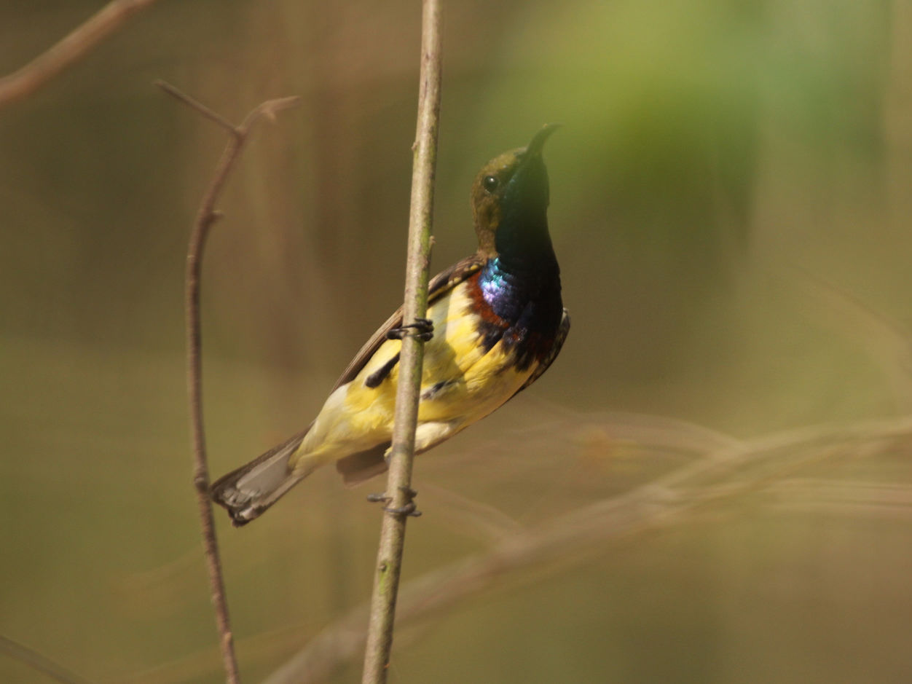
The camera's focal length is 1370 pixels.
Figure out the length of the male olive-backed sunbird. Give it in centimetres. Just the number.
10.2

